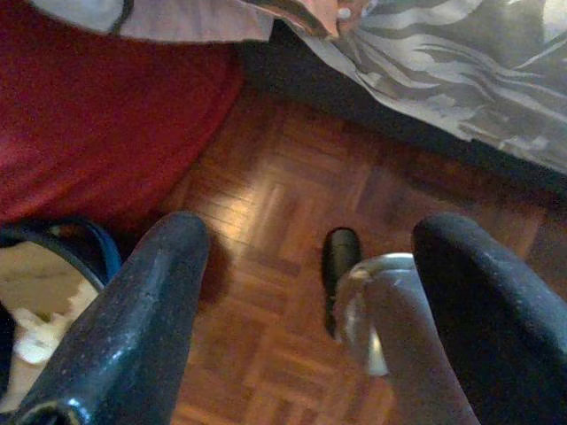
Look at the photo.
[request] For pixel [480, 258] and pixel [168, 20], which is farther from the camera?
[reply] Pixel [168, 20].
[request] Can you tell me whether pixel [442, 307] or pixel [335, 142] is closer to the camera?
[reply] Pixel [442, 307].
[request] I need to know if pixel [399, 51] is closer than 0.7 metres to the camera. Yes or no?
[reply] Yes.
